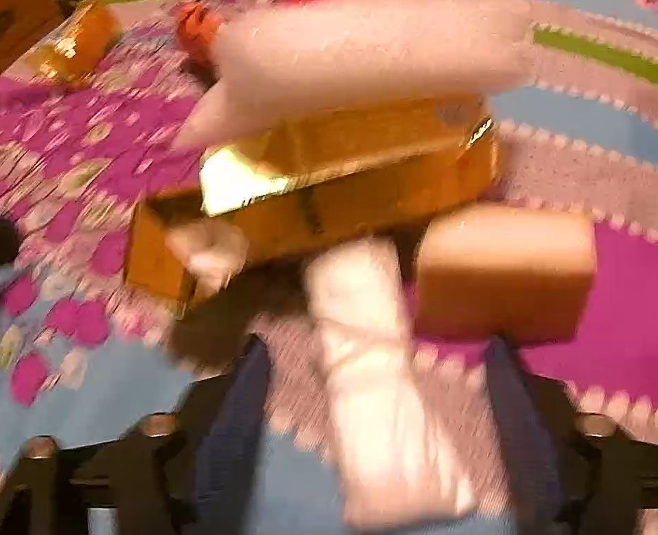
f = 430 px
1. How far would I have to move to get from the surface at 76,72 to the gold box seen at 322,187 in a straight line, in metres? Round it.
0.27
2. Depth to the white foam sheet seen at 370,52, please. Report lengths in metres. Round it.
0.10
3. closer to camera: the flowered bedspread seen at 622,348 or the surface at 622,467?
surface at 622,467
